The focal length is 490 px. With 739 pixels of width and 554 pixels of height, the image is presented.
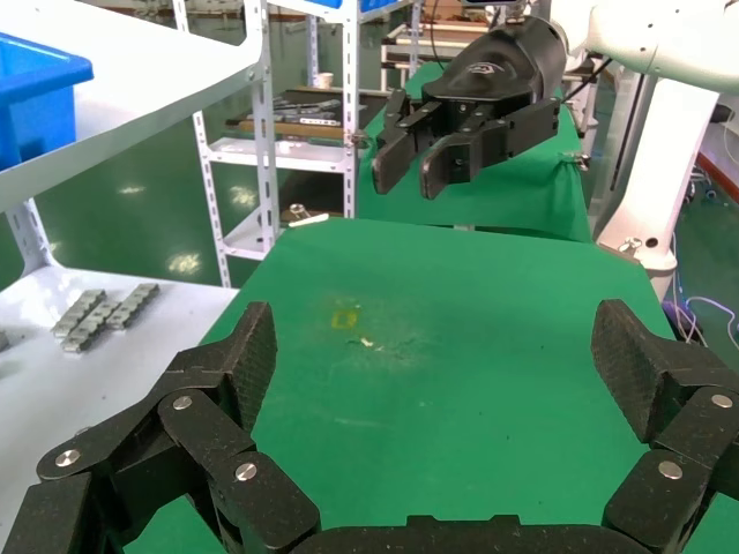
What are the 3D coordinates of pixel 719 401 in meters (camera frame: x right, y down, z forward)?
(0.071, 0.025, 0.099)

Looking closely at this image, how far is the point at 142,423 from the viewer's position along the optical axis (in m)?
0.105

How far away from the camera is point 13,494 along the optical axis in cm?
53.0

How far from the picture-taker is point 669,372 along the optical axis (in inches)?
4.43

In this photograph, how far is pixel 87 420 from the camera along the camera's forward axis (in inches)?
22.95

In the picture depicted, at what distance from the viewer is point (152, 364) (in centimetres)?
65.4

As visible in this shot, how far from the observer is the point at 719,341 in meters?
1.977

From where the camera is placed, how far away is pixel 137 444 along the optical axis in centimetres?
10.3

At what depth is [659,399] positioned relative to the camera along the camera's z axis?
11.6 cm

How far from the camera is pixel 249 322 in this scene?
0.454 feet

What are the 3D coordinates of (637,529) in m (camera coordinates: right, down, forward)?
(0.039, 0.036, 0.071)
